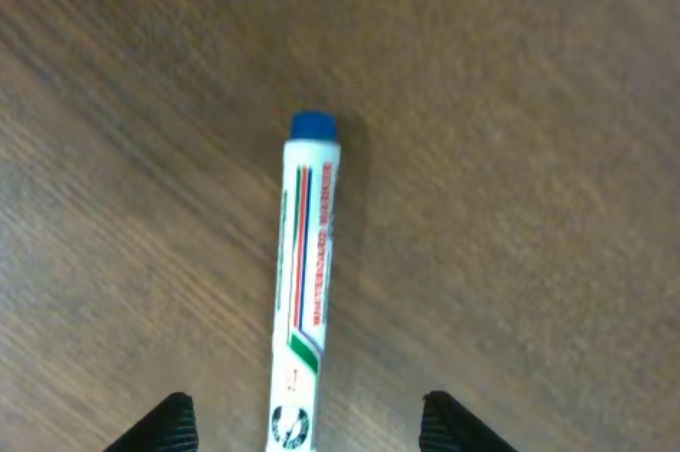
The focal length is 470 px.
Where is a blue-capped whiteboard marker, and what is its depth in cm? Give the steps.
Location: (311, 148)
Edge pixels: (275, 308), (325, 311)
Apparent span = sqrt((325 - 275)^2 + (311 - 308)^2) = 50 px
Physical span: about 1.4 cm
Distance = focal length * physical span / apparent span = 470 * 1.4 / 50 = 13.2 cm
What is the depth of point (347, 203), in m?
0.144
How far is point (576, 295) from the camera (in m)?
0.154
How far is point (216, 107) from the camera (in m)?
0.138
